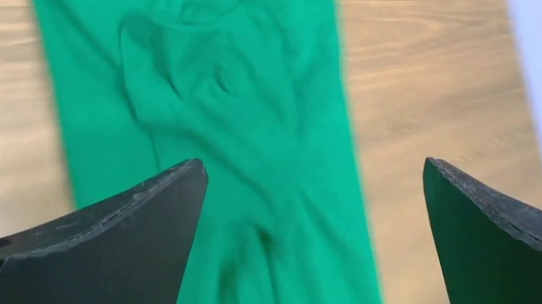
How far must I push the gripper forward so the fingertips line up with the green cloth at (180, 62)? Use centimeters.
Answer:
14.9cm
Where is the green cloth left-right relative to the gripper fingers, and how far? Use centimeters.
Answer:
10.8cm to the left
